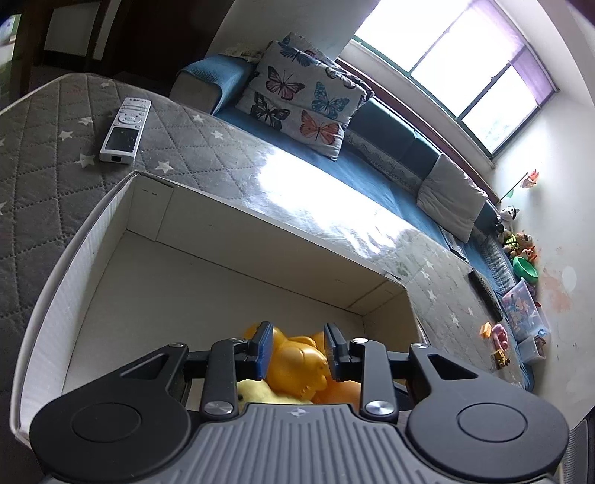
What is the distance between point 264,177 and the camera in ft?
1.252

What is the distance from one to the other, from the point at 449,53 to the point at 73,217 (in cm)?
288.4

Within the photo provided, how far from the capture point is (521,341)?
1.391 meters

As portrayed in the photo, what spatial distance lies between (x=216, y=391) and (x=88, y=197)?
25.3 centimetres

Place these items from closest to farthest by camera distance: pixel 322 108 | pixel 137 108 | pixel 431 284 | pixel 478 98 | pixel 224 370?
pixel 224 370
pixel 137 108
pixel 431 284
pixel 322 108
pixel 478 98

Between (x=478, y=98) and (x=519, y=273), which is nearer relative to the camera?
(x=519, y=273)

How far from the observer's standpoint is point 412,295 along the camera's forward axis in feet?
1.341

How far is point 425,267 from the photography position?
0.493 metres

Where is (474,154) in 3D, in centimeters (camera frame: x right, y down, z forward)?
(177.0, -108.7, 223.5)

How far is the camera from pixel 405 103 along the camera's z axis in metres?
2.008

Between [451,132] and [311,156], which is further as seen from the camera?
[451,132]

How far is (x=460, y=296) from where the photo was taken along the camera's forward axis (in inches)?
20.37

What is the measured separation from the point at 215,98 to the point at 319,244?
97.8 cm

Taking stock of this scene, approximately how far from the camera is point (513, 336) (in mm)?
1450

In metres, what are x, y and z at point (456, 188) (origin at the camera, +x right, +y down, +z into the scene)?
(1.141, -0.535, 1.731)

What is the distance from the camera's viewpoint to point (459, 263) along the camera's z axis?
0.630m

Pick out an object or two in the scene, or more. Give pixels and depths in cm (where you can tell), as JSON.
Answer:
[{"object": "white cardboard box", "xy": [93, 238], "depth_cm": 13.2}, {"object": "orange-yellow rubber duck", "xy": [297, 364], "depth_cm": 17.5}, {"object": "grey star-quilted cover", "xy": [44, 186]}, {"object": "white remote control", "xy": [124, 130], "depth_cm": 26.5}, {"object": "pale plush duck", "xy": [256, 391], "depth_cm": 15.1}]

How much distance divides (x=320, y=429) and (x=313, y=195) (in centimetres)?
39.4
